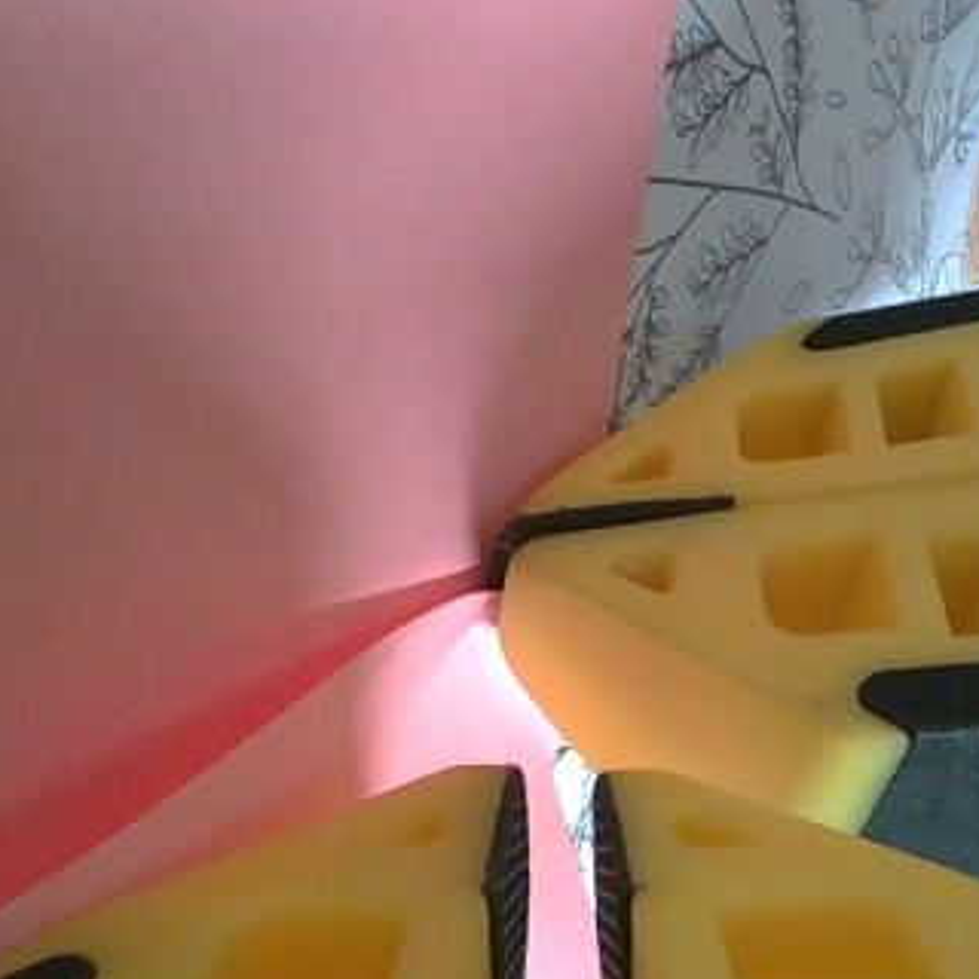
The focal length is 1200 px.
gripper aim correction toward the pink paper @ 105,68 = Left by 27 mm / up by 58 mm
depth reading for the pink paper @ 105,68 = 68 mm
